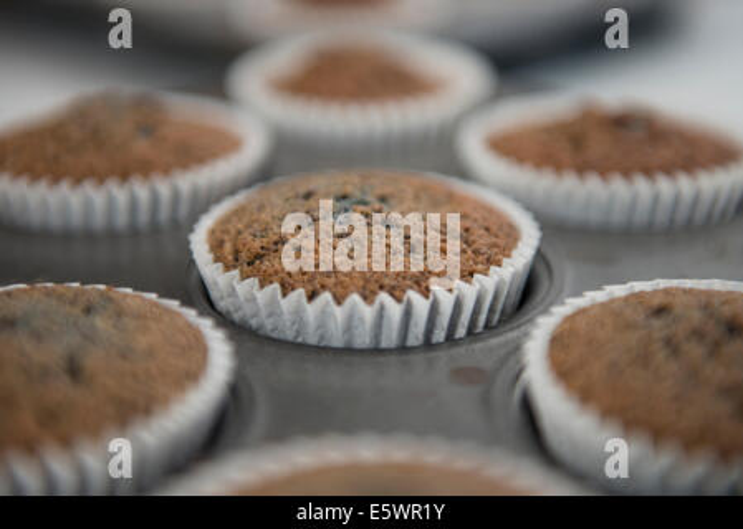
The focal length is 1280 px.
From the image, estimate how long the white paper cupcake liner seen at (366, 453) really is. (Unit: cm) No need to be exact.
7
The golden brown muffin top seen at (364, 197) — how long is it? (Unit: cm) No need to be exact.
6
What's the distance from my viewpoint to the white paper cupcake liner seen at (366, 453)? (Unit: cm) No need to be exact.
20
